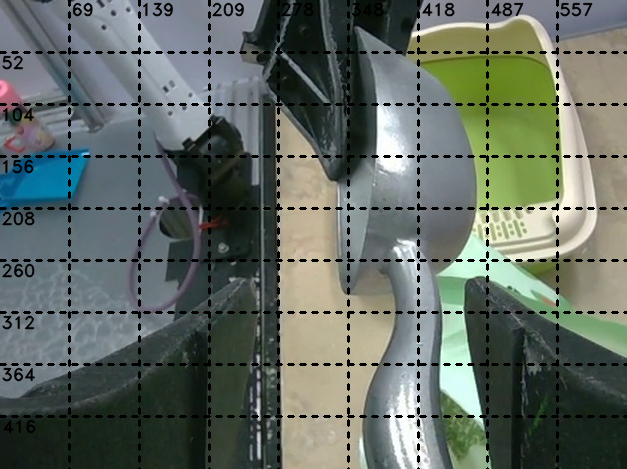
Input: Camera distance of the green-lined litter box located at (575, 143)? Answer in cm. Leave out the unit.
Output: 54.7
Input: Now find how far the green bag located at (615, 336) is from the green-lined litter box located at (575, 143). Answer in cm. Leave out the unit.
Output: 31.4
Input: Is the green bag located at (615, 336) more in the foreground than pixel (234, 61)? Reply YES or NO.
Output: YES.
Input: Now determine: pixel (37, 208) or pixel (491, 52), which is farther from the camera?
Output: pixel (37, 208)
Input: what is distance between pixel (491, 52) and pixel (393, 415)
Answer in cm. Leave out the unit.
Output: 69.5
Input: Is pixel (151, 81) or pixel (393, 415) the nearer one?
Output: pixel (393, 415)
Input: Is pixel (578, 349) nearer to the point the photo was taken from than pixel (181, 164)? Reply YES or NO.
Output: YES.
